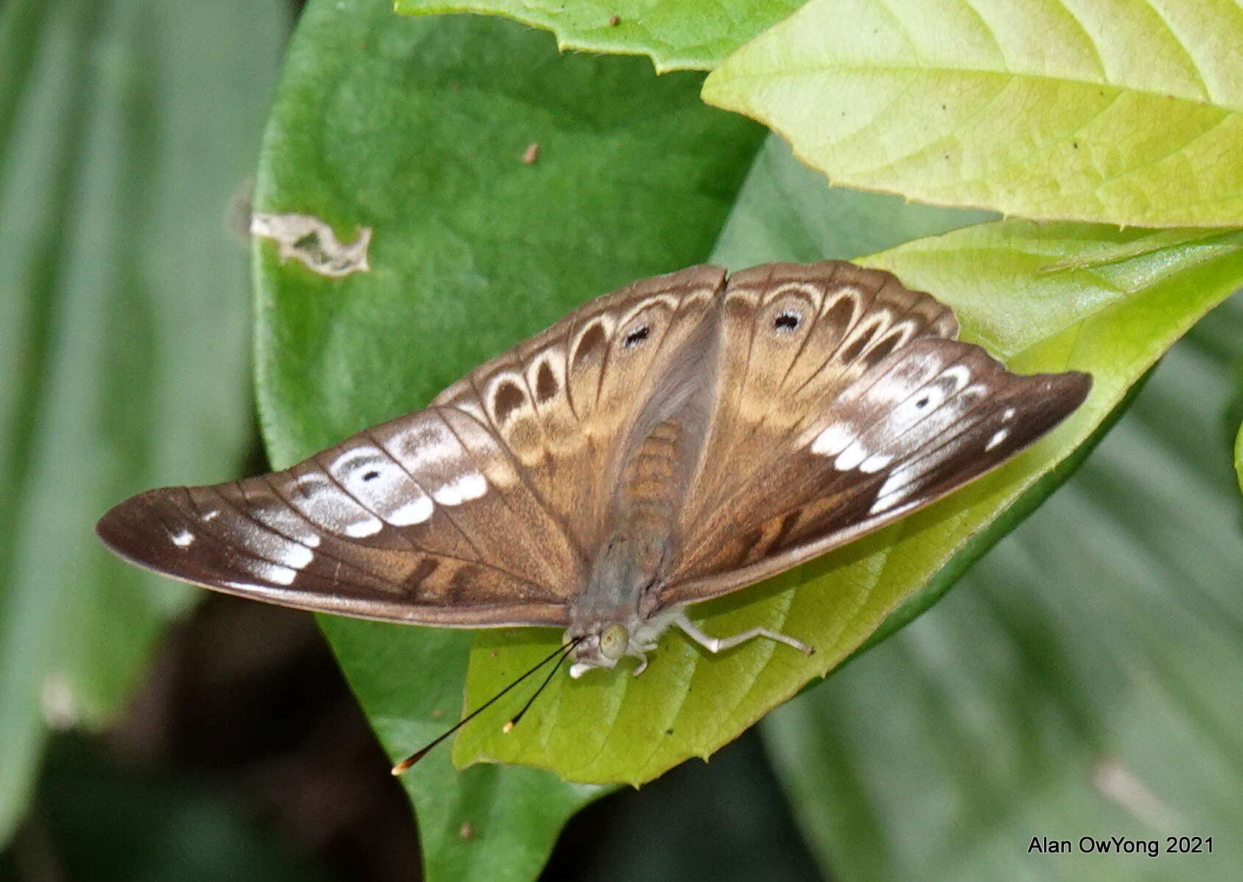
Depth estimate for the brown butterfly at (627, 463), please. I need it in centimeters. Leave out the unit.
13.2

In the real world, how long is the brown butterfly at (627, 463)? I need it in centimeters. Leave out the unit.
6.1

